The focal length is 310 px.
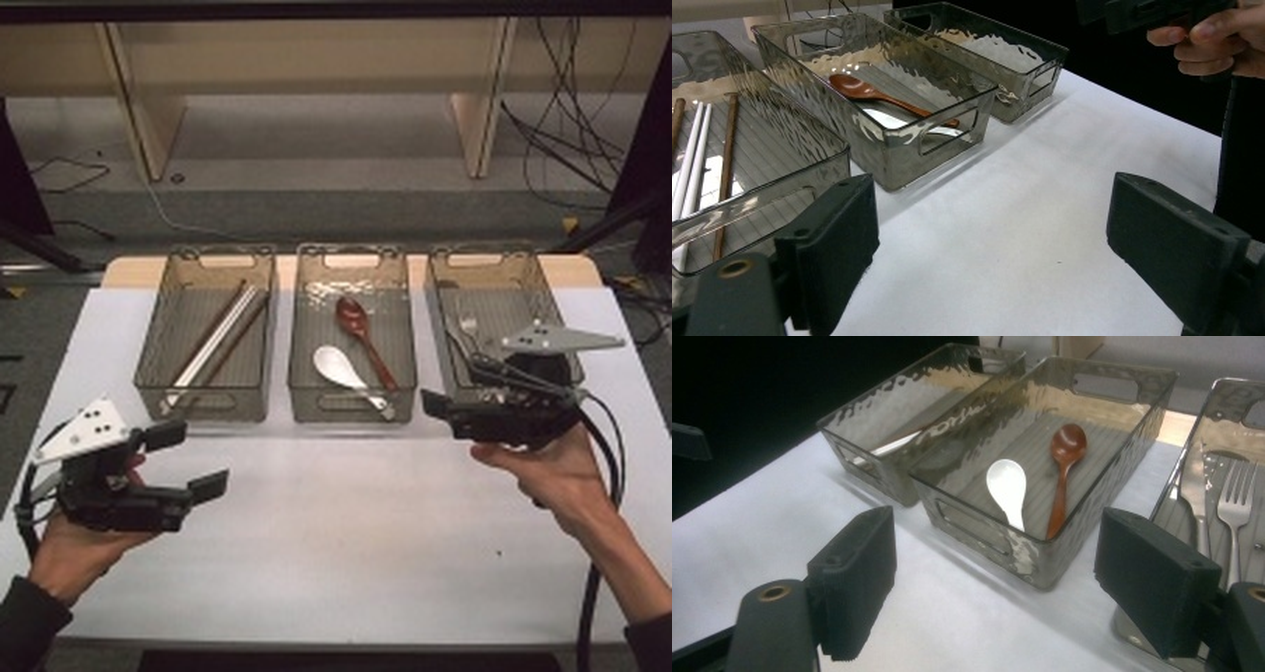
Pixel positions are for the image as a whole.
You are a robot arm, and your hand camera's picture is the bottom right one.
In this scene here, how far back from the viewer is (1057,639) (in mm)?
234

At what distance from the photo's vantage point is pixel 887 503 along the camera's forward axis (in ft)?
1.230

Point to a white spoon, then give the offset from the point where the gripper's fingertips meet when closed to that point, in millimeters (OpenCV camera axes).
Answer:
(1005, 485), offset (32, -27, 217)

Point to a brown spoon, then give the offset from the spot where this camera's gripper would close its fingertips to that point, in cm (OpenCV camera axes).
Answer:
(1067, 450), offset (10.4, -6.9, 23.6)

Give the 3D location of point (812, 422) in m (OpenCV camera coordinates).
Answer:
(-0.279, -0.147, 0.542)

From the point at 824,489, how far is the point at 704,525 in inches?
6.59

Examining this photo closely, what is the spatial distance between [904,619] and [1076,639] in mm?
144

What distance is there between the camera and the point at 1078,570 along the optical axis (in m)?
0.269

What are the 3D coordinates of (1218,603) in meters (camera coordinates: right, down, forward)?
(0.054, 0.021, 0.065)

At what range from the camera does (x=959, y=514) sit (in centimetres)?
27.6

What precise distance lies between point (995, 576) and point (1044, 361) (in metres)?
0.283

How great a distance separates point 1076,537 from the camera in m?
0.251

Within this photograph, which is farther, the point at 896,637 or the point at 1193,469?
the point at 1193,469

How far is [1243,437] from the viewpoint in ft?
1.029

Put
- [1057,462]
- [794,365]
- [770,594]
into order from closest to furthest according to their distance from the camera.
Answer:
[770,594] < [1057,462] < [794,365]

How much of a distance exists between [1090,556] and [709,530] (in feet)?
1.557

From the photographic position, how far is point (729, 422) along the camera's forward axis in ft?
1.488

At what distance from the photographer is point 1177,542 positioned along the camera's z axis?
0.074 m

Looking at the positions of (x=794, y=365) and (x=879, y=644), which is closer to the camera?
(x=879, y=644)
